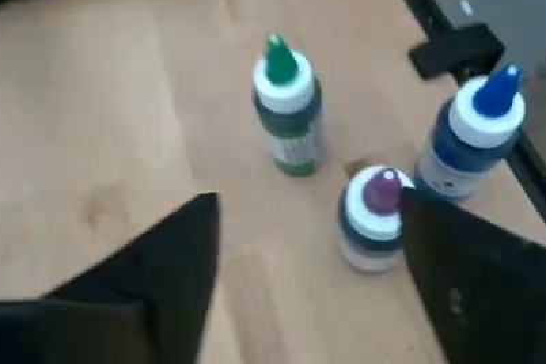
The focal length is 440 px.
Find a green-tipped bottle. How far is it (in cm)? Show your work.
Position in the image: (287, 97)
Edge pixels: (256, 106), (321, 103)
Size in the image = √((321 - 256)² + (106 - 103)²) = 65 px
Physical size ≈ 3.0 cm
Distance from the camera = focal length × physical size / size in the image = 440 × 3.0 / 65 = 20.3 cm
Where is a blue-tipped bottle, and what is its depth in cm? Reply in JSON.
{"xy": [481, 117], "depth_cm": 17.5}
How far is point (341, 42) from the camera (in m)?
0.311
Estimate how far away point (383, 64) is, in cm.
29.8
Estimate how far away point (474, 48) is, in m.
0.285
